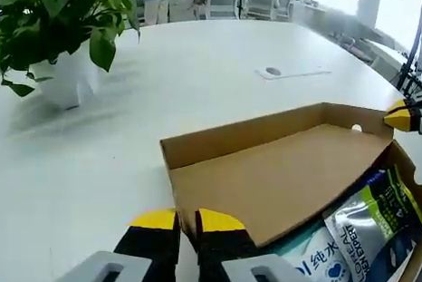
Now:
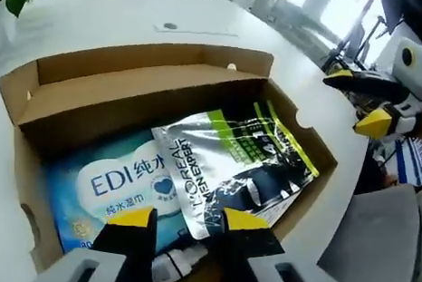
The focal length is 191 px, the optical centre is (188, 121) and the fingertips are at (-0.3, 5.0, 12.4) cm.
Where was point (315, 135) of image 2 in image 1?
out of view
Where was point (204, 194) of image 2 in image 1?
[365, 270]
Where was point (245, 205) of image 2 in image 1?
[387, 270]
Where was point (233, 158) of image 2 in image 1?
[381, 232]
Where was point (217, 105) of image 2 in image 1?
[364, 181]
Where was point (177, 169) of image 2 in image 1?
[348, 254]
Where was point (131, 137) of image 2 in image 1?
[304, 231]
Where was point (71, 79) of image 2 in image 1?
[205, 161]
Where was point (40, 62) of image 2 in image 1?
[165, 142]
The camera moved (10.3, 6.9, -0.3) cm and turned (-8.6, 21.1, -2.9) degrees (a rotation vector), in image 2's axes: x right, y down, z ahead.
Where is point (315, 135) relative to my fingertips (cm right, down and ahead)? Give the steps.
In image 1: out of view, so can't triangulate
Depth ≈ 20.0 cm
Right of the camera ≈ 15.8 cm
Down from the camera ≈ 1.7 cm
From the fingertips = (right, down, depth) − fingertips = (15.8, 1.7, 20.0) − (-0.3, 5.0, 12.4) = (16.1, -3.3, 7.6) cm
Between the fingers? no
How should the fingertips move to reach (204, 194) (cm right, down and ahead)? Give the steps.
In image 1: (365, 270)
Lens distortion: too large to triangulate
Depth ≈ 14.4 cm
Right of the camera ≈ 1.2 cm
Down from the camera ≈ 5.8 cm
From the fingertips = (right, down, depth) − fingertips = (1.2, 5.8, 14.4) − (-0.3, 5.0, 12.4) = (1.5, 0.8, 2.0) cm
Between the fingers? no
